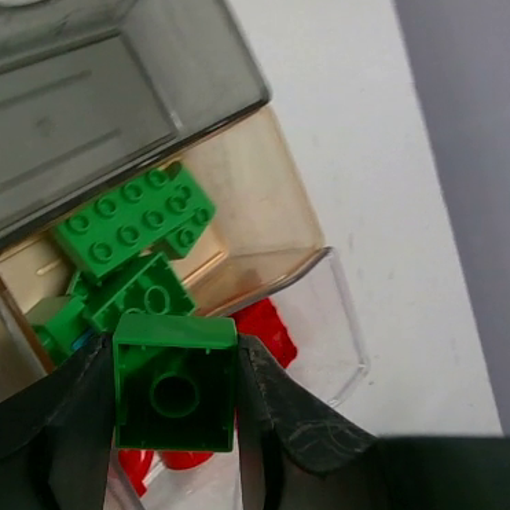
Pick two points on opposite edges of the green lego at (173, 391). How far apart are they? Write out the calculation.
Actual size ≈ 3.5 cm
Edges: (171, 448), (176, 316)
Size in the image = √((176 − 171)² + (448 − 316)²) = 132 px
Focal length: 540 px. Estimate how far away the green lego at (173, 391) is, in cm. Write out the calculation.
Distance = focal length × actual size / size in the image = 540 × 3.5 / 132 = 14.3 cm
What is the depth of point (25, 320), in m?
0.181
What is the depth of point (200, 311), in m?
0.271
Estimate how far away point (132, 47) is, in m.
0.289
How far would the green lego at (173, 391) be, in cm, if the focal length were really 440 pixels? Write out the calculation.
Distance = focal length × actual size / size in the image = 440 × 3.5 / 132 = 11.7 cm
